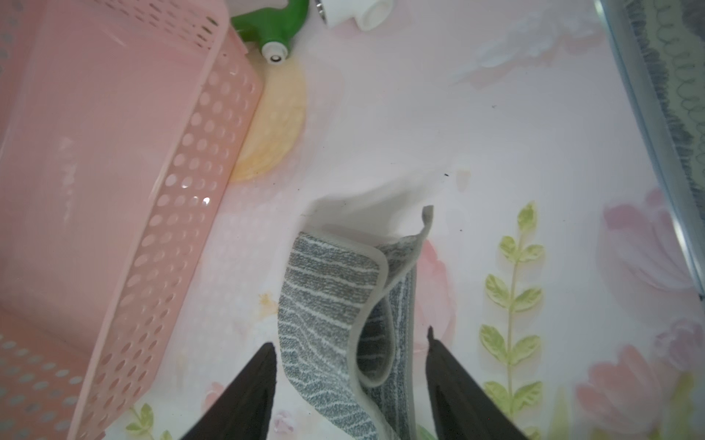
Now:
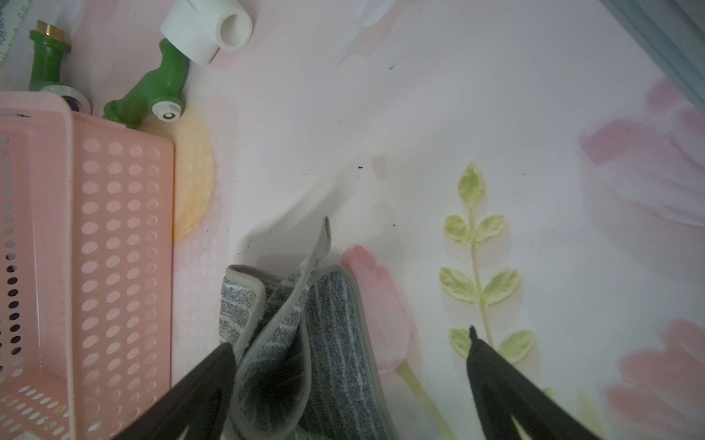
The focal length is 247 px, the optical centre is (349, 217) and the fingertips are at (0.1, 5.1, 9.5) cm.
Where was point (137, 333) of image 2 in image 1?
[172, 266]
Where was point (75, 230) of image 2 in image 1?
[181, 138]
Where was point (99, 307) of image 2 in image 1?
[160, 226]
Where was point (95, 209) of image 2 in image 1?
[198, 123]
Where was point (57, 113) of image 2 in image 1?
[214, 15]
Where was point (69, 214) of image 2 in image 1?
[187, 119]
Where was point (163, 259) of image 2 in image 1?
[216, 197]
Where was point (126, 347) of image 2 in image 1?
[161, 277]
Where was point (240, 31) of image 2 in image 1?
[377, 16]
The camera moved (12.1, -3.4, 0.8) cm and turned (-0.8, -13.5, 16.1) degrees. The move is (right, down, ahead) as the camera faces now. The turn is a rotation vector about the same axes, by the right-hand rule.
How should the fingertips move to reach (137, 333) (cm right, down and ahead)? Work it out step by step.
Same point in image 1: (172, 266)
Lens distortion: small
Without the rotation = (172, 266) rotated by (0.8, 13.5, -16.1) degrees = (265, 291)
Disparity in x = 265 - 137 = 128 px
Pixels from centre = 265 - 349 = -84 px
Depth = (focal length · move right - pixels from centre · move ahead) / disparity = (247 · 12.1 - (-84) · 0.8) / 128 = (2988.7 - (-67.2)) / 128 = 3055.9 / 128 = 23.9 cm
Right of the camera ≈ -20.5 cm
Down from the camera ≈ 10.6 cm
Offset = (right, down, depth) - fingertips = (-20.5, 10.6, 23.9) - (0.1, 5.1, 9.5) = (-20.6, 5.5, 14.4) cm
Between the fingers? no
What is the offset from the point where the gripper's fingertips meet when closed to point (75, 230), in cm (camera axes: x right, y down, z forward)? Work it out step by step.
Same point in image 1: (181, 138)
Lens distortion: small
Without the rotation = (181, 138) rotated by (0.8, 13.5, -16.1) degrees = (241, 181)
Disparity in x = 241 - 75 = 166 px
Pixels from centre = 241 - 349 = -108 px
Depth = (focal length · move right - pixels from centre · move ahead) / disparity = (247 · 12.1 - (-108) · 0.8) / 166 = (2988.7 - (-86.4)) / 166 = 3075.1 / 166 = 18.5 cm
Right of the camera = (x - centre x) · depth / focal length = (75 - 349) · 18.5 / 247 = -20.5 cm
Down from the camera = (y - centre y) · depth / focal length = (230 - 217) · 18.5 / 247 = 1.0 cm
Offset = (right, down, depth) - fingertips = (-20.5, 1.0, 18.5) - (0.1, 5.1, 9.5) = (-20.6, -4.1, 9.0) cm
Between the fingers? no
